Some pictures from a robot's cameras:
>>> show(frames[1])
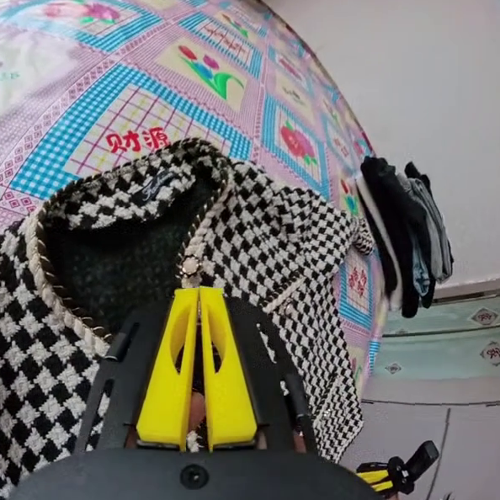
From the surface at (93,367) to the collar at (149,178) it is 0.170 m.
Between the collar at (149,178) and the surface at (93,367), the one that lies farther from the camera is the collar at (149,178).
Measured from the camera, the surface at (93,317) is 0.139 m away.
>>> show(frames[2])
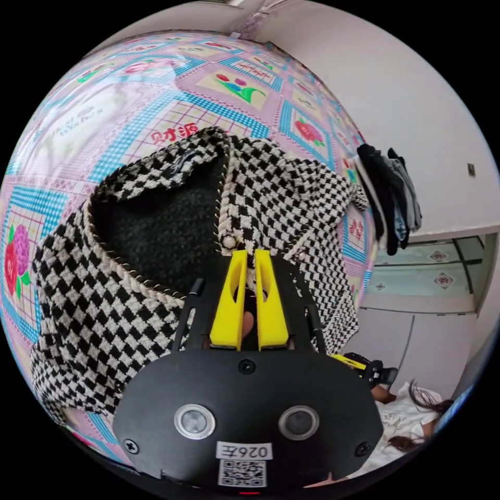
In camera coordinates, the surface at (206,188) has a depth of 0.164 m.
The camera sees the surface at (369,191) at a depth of 0.494 m.
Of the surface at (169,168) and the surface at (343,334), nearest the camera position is the surface at (169,168).
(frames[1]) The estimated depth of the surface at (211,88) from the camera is 0.350 m.
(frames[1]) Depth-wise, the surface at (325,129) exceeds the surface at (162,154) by 0.474 m.
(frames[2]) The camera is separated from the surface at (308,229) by 0.228 m.
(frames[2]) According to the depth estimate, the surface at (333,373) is 0.041 m from the camera.
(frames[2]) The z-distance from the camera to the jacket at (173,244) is 0.143 m.
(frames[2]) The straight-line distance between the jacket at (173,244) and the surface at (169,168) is 0.091 m.
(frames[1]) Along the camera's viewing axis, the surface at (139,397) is 0.058 m out.
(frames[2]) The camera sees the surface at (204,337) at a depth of 0.061 m.
